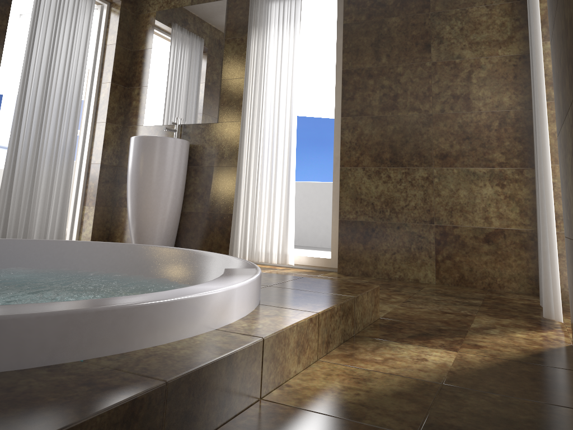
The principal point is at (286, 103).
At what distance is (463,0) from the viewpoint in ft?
10.7

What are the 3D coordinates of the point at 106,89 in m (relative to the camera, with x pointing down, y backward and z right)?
(-0.13, -4.27, -1.59)

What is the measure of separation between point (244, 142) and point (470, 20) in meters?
1.84

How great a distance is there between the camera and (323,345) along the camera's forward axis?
4.55ft

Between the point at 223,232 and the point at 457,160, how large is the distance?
1.79 meters

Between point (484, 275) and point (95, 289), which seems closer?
point (95, 289)

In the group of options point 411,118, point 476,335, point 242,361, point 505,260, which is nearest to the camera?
point 242,361

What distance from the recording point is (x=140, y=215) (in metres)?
3.56

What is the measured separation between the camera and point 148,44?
4436 millimetres

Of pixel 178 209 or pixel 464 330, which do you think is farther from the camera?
pixel 178 209

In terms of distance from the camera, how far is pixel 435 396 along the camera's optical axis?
3.66ft

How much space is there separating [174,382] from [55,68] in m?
3.41

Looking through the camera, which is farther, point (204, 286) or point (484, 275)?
point (484, 275)

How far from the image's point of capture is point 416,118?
324 centimetres

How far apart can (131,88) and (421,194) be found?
8.93ft

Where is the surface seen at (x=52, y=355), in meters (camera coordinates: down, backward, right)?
(0.44, -0.84, -0.41)

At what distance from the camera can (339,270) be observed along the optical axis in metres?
3.24

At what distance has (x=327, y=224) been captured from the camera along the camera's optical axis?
601 centimetres

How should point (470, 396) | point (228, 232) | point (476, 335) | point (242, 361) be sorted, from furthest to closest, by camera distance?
1. point (228, 232)
2. point (476, 335)
3. point (470, 396)
4. point (242, 361)

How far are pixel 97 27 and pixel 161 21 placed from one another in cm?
59

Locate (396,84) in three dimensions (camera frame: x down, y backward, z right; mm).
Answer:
(-135, -3350, 762)

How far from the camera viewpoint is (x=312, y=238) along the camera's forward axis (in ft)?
19.9

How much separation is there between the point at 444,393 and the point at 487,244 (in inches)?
77.0
